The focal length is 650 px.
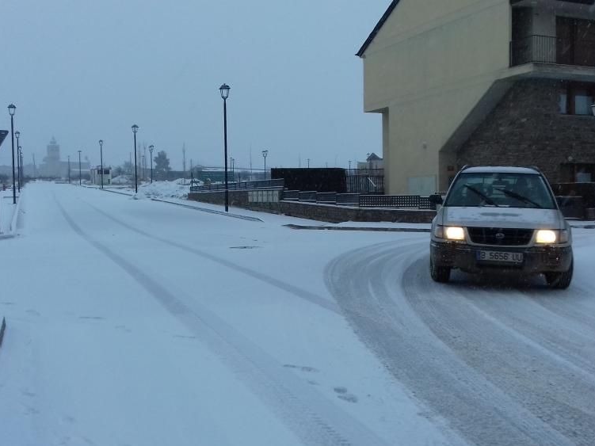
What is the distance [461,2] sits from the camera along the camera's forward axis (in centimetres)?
2789

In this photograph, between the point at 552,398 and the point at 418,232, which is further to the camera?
the point at 418,232

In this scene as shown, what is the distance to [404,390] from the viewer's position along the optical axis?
4.81 m

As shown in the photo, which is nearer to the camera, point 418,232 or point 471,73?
point 418,232

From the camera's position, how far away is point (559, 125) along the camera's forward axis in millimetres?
26363

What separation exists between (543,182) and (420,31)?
74.6ft

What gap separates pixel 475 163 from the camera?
28.1m

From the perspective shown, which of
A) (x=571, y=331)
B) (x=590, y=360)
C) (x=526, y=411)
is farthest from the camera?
(x=571, y=331)

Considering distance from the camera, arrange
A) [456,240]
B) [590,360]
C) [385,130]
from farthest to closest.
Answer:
[385,130] > [456,240] > [590,360]

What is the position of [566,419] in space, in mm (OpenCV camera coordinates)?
(1803, 1315, 4264)

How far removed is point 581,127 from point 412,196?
930 cm

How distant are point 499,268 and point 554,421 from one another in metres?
4.47

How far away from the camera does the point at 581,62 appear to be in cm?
2670

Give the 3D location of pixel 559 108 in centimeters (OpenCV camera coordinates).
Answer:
(1090, -478, 2649)

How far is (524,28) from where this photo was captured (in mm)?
25977

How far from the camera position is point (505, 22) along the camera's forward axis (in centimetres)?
2526

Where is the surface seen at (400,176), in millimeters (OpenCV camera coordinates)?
(5193, -2357, 32379)

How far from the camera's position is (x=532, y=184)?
9.87 metres

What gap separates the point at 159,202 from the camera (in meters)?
44.3

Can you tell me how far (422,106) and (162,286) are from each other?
23.5 meters

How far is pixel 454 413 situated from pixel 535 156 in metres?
23.8

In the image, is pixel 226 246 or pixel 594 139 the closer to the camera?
pixel 226 246

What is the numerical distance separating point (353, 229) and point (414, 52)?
13.5 meters
